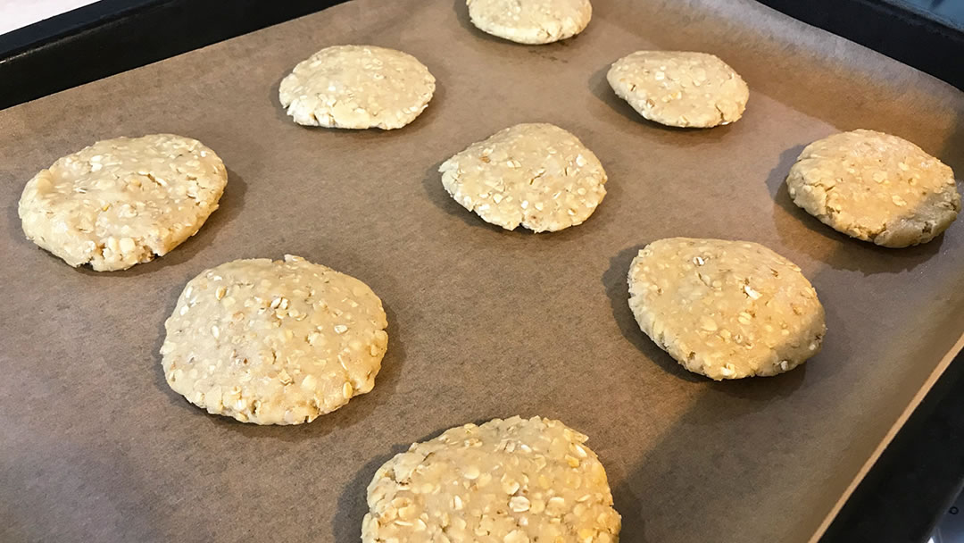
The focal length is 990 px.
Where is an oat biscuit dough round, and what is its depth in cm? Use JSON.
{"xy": [273, 339], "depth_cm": 31.8}
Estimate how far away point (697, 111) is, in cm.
41.0
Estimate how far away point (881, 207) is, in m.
0.370
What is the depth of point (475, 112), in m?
0.422
